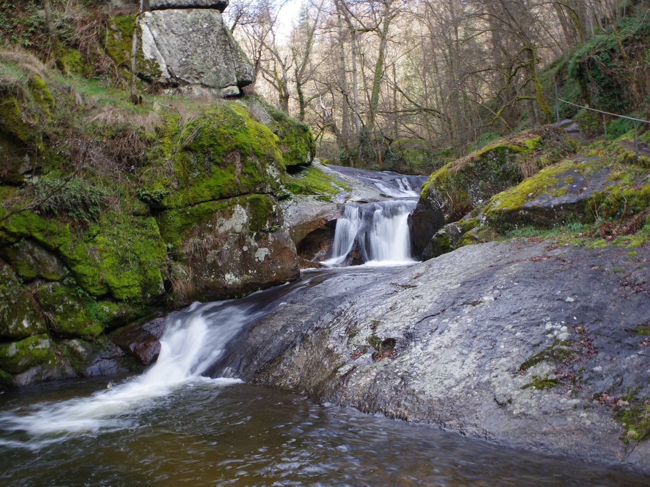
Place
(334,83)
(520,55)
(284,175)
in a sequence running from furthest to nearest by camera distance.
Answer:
(334,83) > (520,55) > (284,175)

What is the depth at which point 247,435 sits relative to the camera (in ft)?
14.3

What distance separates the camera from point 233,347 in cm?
700

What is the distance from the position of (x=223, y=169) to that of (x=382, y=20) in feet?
61.9

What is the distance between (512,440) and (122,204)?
7637mm

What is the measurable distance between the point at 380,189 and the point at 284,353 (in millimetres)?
10340

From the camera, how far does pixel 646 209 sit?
21.1 ft

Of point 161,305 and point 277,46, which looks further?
point 277,46

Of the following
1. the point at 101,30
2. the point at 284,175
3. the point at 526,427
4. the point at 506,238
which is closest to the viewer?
the point at 526,427

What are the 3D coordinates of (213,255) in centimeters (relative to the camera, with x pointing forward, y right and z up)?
(864, -226, -24)

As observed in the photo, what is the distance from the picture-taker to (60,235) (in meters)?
7.47

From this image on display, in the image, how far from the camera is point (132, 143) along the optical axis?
8897 mm

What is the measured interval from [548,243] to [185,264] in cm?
653

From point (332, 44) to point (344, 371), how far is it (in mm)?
24568

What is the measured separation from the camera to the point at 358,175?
17.3 meters

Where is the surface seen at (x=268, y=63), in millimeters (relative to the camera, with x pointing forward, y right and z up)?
(25829, -3449, 10927)

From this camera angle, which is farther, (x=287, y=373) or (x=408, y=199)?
(x=408, y=199)

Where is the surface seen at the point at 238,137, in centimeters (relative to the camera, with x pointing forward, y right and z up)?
(910, -184, 227)

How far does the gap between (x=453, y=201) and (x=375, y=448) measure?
692cm

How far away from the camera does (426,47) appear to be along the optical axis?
2447 centimetres

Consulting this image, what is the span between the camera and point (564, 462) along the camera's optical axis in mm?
3500

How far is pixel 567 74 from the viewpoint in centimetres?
1320

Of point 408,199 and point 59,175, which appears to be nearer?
point 59,175
